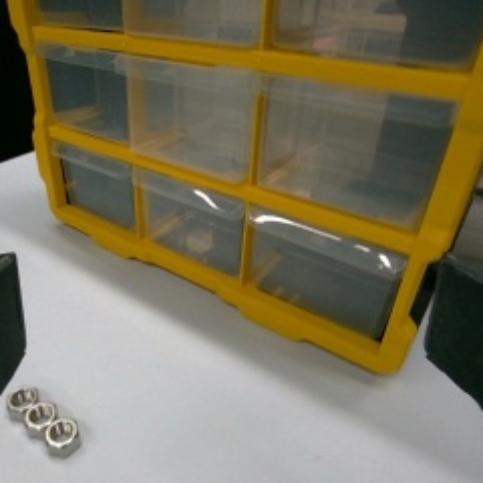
If one arm comes in from the left edge of the photo and another from the right, which arm is nearer to the steel nut seen at (x=61, y=431), right or left?
Left.
If the robot shifts sideways to the camera's left, does it go toward or away from the metal nut seen at (x=41, y=415)?
Toward.
If I flick the metal nut seen at (x=41, y=415) sideways toward whichever left-or-right border of the image is closest, does it go left or right?
Left.
